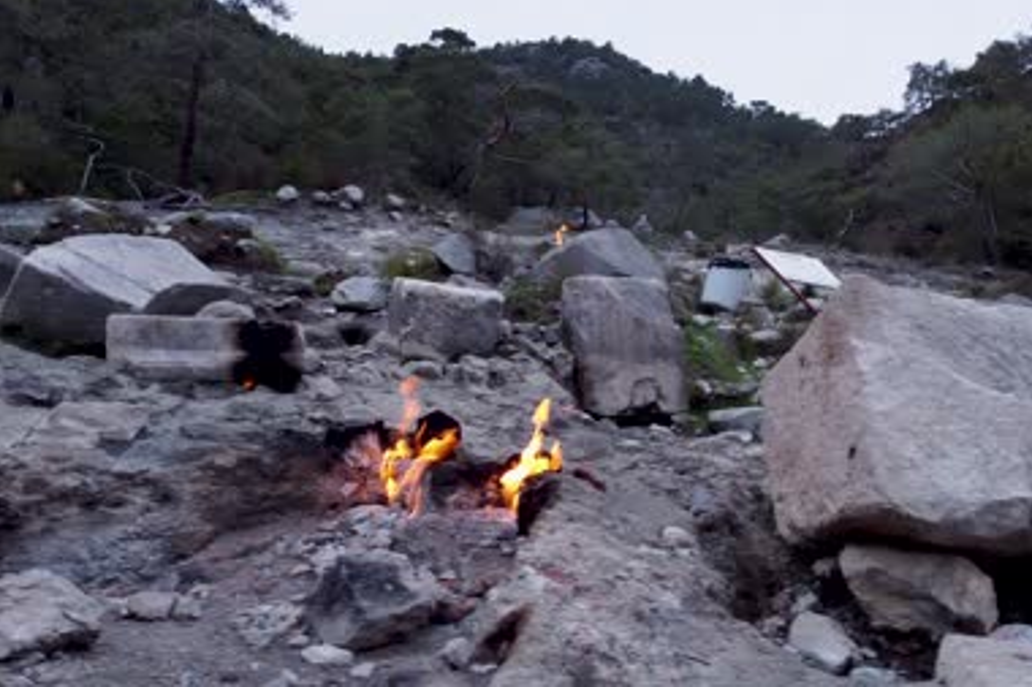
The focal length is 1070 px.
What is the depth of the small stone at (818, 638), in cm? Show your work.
Endpoints: (791, 621), (856, 657)
Physical size ≈ 24.8 cm
Apparent size = √((856 − 791)² + (657 − 621)²) = 74 px
Depth = focal length × physical size / apparent size = 1070 × 24.8 / 74 = 358.6 cm
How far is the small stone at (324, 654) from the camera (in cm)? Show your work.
Endpoints: (300, 652), (354, 656)
Physical size ≈ 15.6 cm
Apparent size = √((354 − 300)² + (656 − 652)²) = 54 px
Depth = focal length × physical size / apparent size = 1070 × 15.6 / 54 = 309.1 cm
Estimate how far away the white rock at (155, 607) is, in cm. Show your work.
Endpoints: (124, 604), (176, 604)
Physical size ≈ 15.8 cm
Apparent size = 176 − 124 = 52 px
Depth = focal length × physical size / apparent size = 1070 × 15.8 / 52 = 325.1 cm
